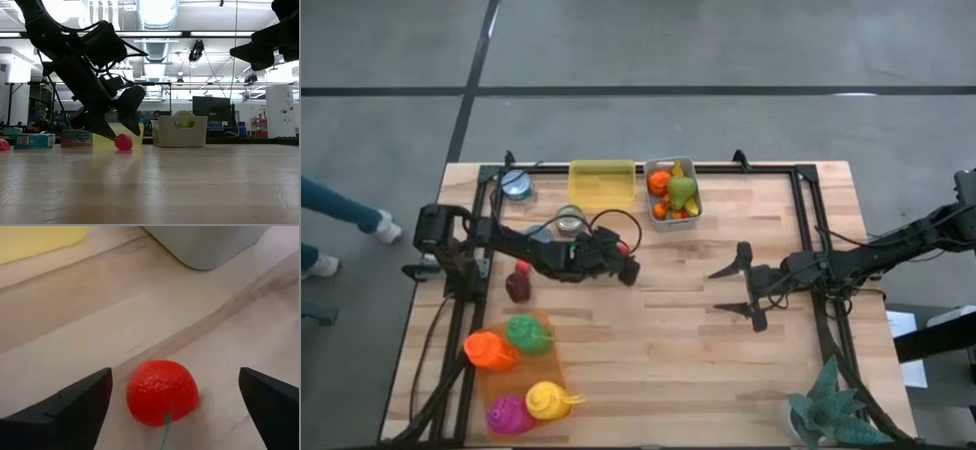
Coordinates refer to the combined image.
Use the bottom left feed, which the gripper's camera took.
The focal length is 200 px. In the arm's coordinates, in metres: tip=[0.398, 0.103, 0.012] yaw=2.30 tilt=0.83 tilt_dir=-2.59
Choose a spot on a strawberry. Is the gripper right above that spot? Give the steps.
Strawberry: pixel (162, 392)
Going straight down, the gripper lands at: (177, 375)
Offset right in the picture ≈ -0.008 m
Offset up in the picture ≈ -0.009 m
Picture right, in the arm's axes = (cos(yaw), sin(yaw)) = (cos(2.30), sin(2.30)) = (-0.666, 0.746)
Picture up, in the arm's axes = (-sin(yaw), cos(yaw)) = (-0.746, -0.666)
Move = offset right · picture right + offset up · picture up = -0.008 · (-0.666, 0.746) + (-0.009) · (-0.746, -0.666) = (0.012, 0.000) m
Target = tip + move = (0.398, 0.103) + (0.012, 0.000) = (0.410, 0.103) m
Length of the move = √(0.012² + 0.000²) = 0.012 m
Lined up (within 0.02 m)? 0.012 < 0.02, so yes
